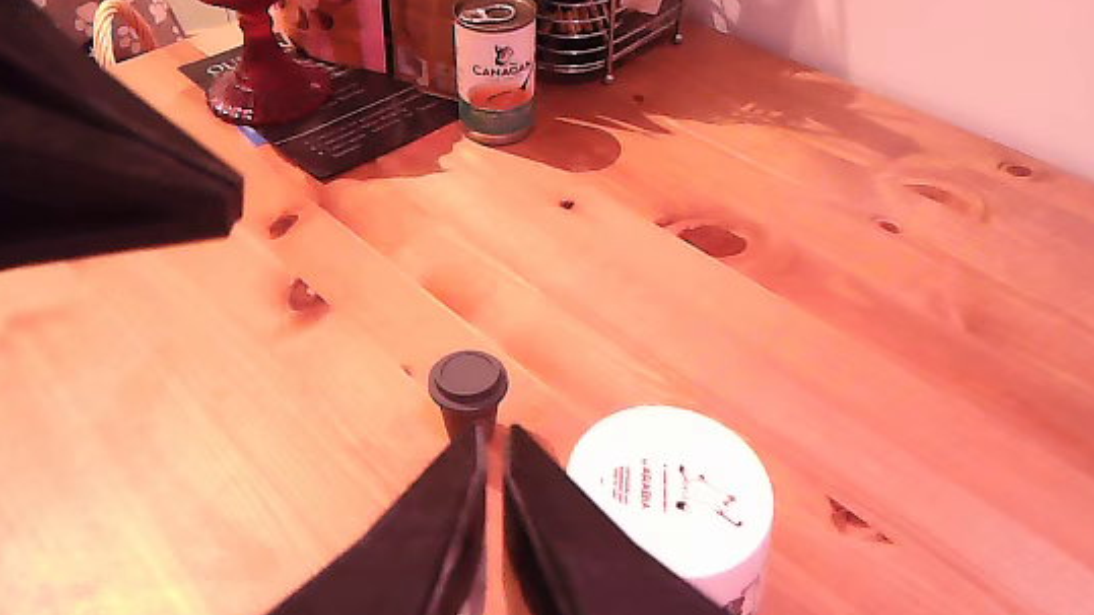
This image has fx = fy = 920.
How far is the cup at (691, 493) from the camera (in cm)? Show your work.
True span ≈ 6.9 cm
Edges: (600, 423), (767, 551)
Span in the image = √((767 - 600)² + (551 - 423)²) = 210 px
Distance = focal length · true span / span in the image = 920 · 6.9 / 210 = 30.2 cm
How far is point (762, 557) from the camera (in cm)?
29.1
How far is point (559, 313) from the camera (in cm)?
50.7
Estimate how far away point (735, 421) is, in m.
0.447
